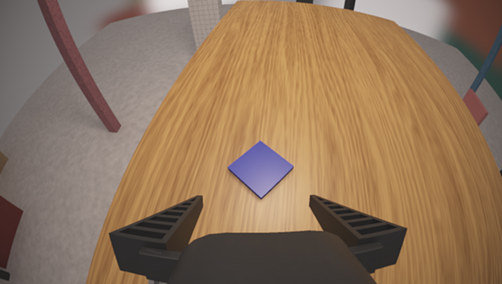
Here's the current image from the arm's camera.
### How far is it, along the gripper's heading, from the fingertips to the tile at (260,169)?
It's 13.2 centimeters.

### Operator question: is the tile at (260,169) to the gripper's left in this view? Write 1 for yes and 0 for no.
0

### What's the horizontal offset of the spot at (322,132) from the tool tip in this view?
It's 12.4 centimeters right.

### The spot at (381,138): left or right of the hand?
Right.

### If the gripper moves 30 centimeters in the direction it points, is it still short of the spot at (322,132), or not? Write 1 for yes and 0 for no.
0

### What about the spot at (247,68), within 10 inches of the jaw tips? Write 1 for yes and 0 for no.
0

